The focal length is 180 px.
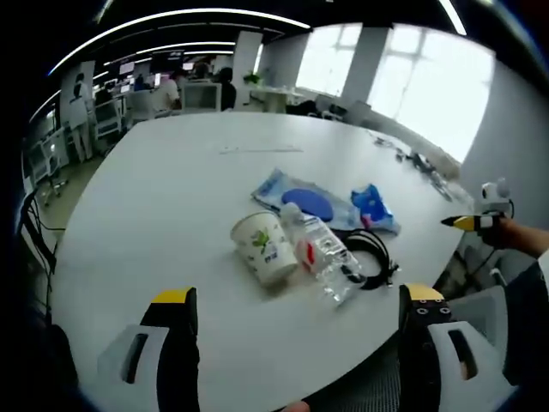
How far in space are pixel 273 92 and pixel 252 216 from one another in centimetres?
295.3

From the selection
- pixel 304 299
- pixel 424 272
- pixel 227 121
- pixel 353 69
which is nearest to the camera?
pixel 304 299

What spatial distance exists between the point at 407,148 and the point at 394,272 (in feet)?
5.070

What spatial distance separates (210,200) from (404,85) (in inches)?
110.65

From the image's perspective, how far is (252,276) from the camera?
0.780ft

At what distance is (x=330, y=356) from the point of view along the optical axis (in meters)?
0.169

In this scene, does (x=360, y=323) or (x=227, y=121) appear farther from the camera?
(x=227, y=121)

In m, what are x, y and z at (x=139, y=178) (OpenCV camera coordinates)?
(-0.383, -0.082, 0.329)

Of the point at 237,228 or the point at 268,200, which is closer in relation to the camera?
the point at 237,228

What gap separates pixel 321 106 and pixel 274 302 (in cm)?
302.6

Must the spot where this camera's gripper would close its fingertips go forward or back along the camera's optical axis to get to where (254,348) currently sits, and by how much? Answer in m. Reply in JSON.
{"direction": "forward", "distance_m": 0.040}

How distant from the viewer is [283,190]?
0.384 metres

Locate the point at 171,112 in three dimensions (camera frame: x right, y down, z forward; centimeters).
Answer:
(-153.7, -124.8, 166.6)

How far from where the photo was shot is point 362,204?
419 mm

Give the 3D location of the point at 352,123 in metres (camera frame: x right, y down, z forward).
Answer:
(0.755, -1.122, 2.031)

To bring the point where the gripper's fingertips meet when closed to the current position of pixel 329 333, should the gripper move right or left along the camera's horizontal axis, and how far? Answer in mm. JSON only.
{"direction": "right", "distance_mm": 51}

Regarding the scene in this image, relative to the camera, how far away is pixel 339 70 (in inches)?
102.89

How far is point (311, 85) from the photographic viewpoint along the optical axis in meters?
3.333

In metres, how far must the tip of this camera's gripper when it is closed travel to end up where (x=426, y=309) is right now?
0.094

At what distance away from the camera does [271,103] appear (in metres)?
2.531

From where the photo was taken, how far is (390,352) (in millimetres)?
173

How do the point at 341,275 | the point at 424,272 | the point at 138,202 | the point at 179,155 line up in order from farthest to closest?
1. the point at 179,155
2. the point at 424,272
3. the point at 138,202
4. the point at 341,275

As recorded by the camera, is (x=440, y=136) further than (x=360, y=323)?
Yes

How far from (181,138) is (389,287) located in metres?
0.743

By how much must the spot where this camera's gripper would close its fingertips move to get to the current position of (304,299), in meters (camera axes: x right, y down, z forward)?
(0.019, 0.069, 0.104)

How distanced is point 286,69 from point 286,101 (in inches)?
95.43

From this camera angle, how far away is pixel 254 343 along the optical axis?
0.551ft
